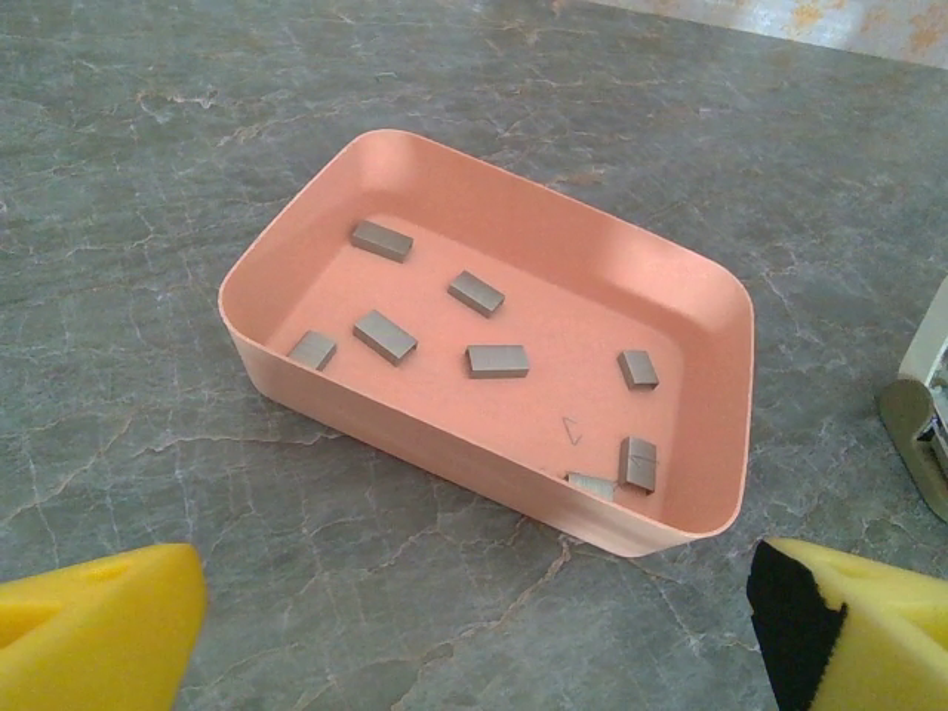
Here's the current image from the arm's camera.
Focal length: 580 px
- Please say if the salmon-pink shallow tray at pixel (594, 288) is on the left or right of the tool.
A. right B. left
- A.
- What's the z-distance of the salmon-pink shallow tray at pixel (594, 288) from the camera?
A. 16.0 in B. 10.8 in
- B.
